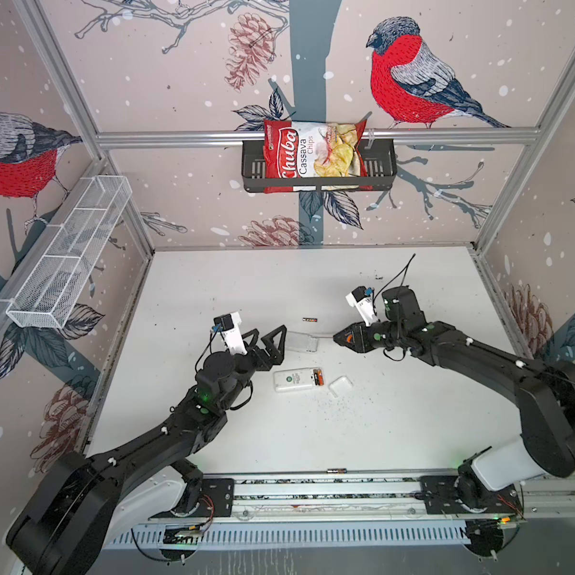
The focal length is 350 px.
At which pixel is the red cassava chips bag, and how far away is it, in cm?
(292, 149), 88.4 cm
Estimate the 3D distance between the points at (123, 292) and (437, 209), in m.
1.08
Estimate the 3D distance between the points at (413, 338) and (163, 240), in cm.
94.4
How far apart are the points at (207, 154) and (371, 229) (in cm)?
59.7
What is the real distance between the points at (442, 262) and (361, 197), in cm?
36.1
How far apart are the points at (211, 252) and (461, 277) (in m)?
0.86
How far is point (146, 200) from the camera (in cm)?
112.8
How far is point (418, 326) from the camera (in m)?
0.71
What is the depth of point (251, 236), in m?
1.25
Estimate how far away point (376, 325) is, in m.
0.78
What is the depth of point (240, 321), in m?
0.73
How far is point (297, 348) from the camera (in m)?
0.97
